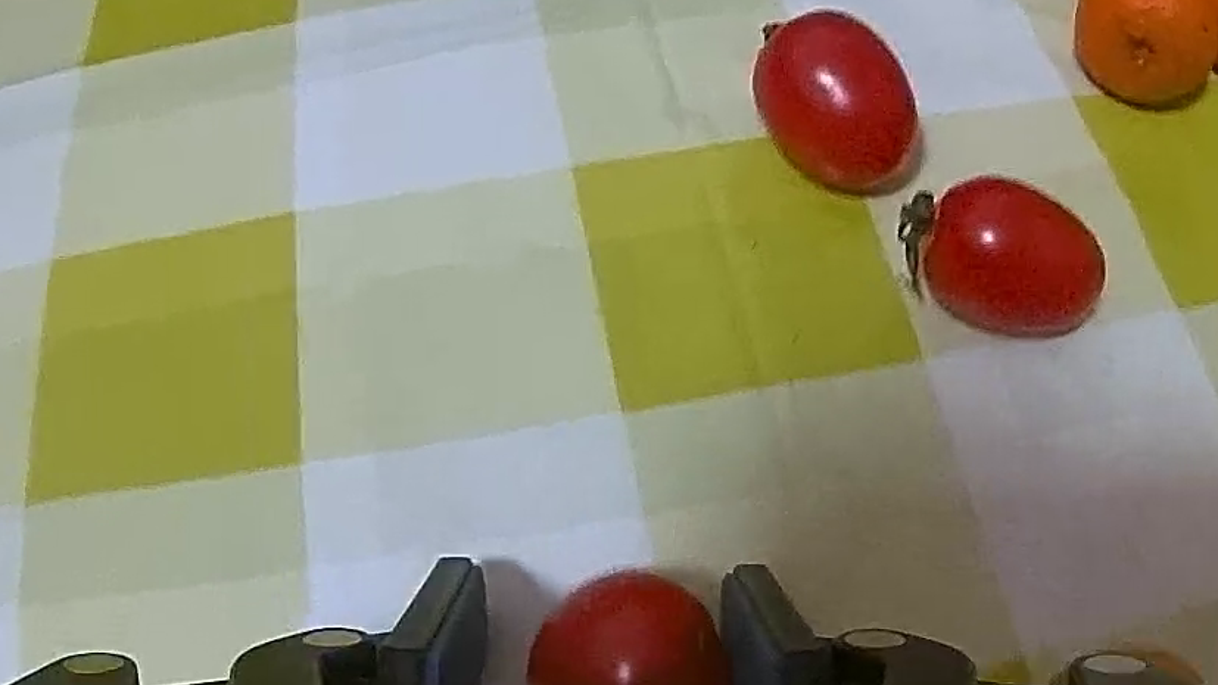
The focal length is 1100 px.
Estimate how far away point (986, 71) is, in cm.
23.3
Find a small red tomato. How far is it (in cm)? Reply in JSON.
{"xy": [829, 89], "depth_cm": 19.9}
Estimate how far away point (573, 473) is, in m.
0.19
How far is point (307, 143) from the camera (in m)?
0.23
